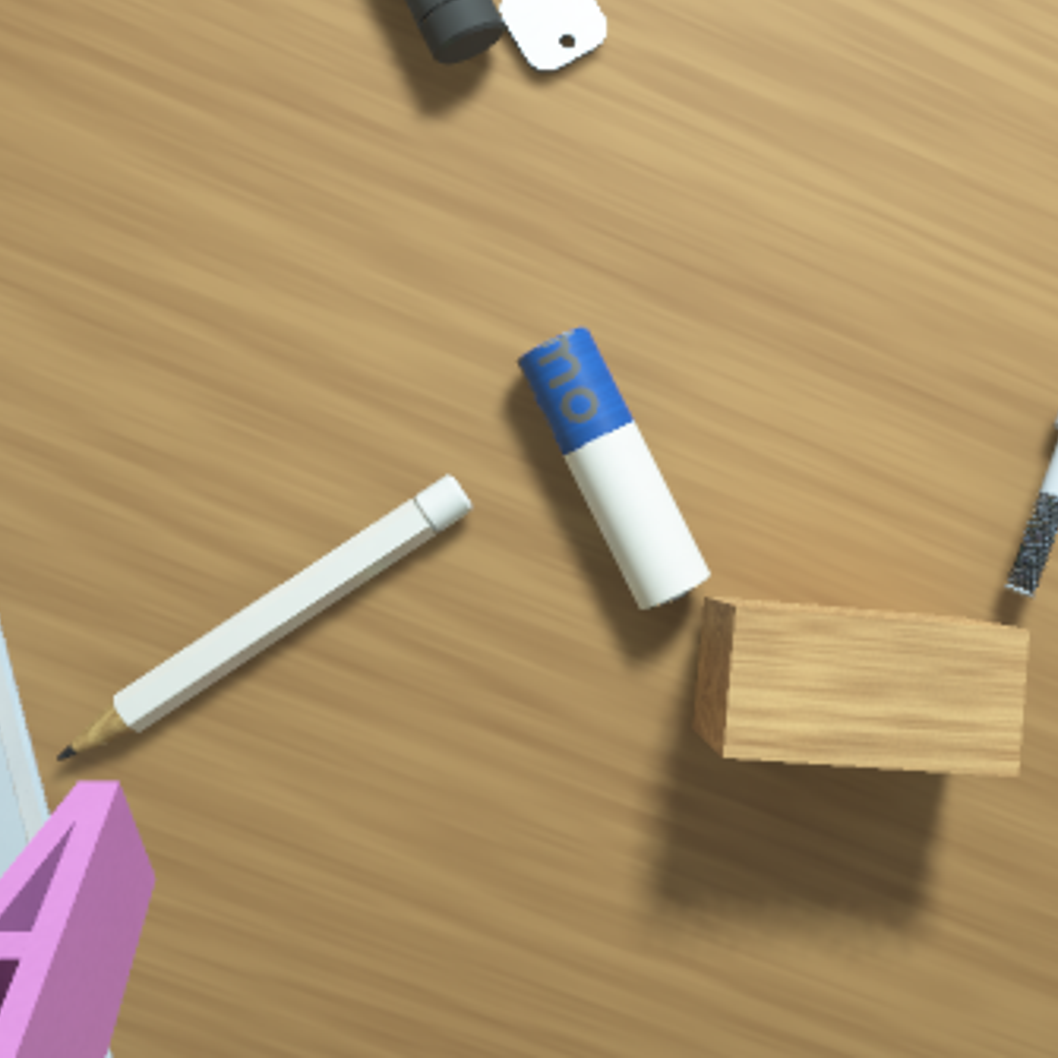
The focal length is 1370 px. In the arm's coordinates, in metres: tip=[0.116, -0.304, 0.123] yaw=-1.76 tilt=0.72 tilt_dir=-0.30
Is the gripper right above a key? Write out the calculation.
Key: at (544, 4)
Going straight down, the gripper lands at: (569, 653)
Gap right in the image ≈ -0.004 m
Gap up in the image ≈ 0.154 m
Image right, in the arm's axes = (cos(yaw), sin(yaw)) = (cos(-1.76), sin(-1.76)) = (-0.188, -0.982)
Image up, in the arm's axes = (-sin(yaw), cos(yaw)) = (0.982, -0.188)
Move = gap right × image right + gap up × image up = -0.004 × (-0.188, -0.982) + 0.154 × (0.982, -0.188) = (0.152, -0.025) m
Goal = tip + move = (0.116, -0.304) + (0.152, -0.025) = (0.268, -0.329) m
Length of the move = √(0.152² + (-0.025)²) = 0.154 m
Lined up (within 0.02 m)? 0.154 ≥ 0.02, so no
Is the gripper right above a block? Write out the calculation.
Block: at (860, 686)
Going straight down, the gripper lands at: (569, 653)
Gap right in the image ≈ 0.059 m
Gap up in the image ≈ -0.005 m
Image right, in the arm's axes = (cos(yaw), sin(yaw)) = (cos(-1.76), sin(-1.76)) = (-0.188, -0.982)
Image up, in the arm's axes = (-sin(yaw), cos(yaw)) = (0.982, -0.188)
Move = gap right × image right + gap up × image up = 0.059 × (-0.188, -0.982) + (-0.005) × (0.982, -0.188) = (-0.016, -0.057) m
Goal = tip + move = (0.116, -0.304) + (-0.016, -0.057) = (0.100, -0.361) m
Length of the move = √((-0.016)² + (-0.057)²) = 0.059 m
Lined up (within 0.02 m)? 0.059 ≥ 0.02, so no
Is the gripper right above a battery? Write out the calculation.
Battery: at (614, 468)
Going straight down, the gripper lands at: (569, 653)
Gap right in the image ≈ 0.010 m
Gap up in the image ≈ 0.043 m
Image right, in the arm's axes = (cos(yaw), sin(yaw)) = (cos(-1.76), sin(-1.76)) = (-0.188, -0.982)
Image up, in the arm's axes = (-sin(yaw), cos(yaw)) = (0.982, -0.188)
Move = gap right × image right + gap up × image up = 0.010 × (-0.188, -0.982) + 0.043 × (0.982, -0.188) = (0.040, -0.018) m
Goal = tip + move = (0.116, -0.304) + (0.040, -0.018) = (0.156, -0.322) m
Length of the move = √(0.040² + (-0.018)²) = 0.044 m
Lined up (within 0.02 m)? 0.044 ≥ 0.02, so no
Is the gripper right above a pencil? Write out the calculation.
Pencil: at (276, 614)
Going straight down, the gripper lands at: (569, 653)
Gap right in the image ≈ -0.066 m
Gap up in the image ≈ 0.011 m
Image right, in the arm's axes = (cos(yaw), sin(yaw)) = (cos(-1.76), sin(-1.76)) = (-0.188, -0.982)
Image up, in the arm's axes = (-sin(yaw), cos(yaw)) = (0.982, -0.188)
Move = gap right × image right + gap up × image up = -0.066 × (-0.188, -0.982) + 0.011 × (0.982, -0.188) = (0.023, 0.063) m
Goal = tip + move = (0.116, -0.304) + (0.023, 0.063) = (0.139, -0.241) m
Length of the move = √(0.023² + 0.063²) = 0.067 m
Lined up (within 0.02 m)? 0.067 ≥ 0.02, so no
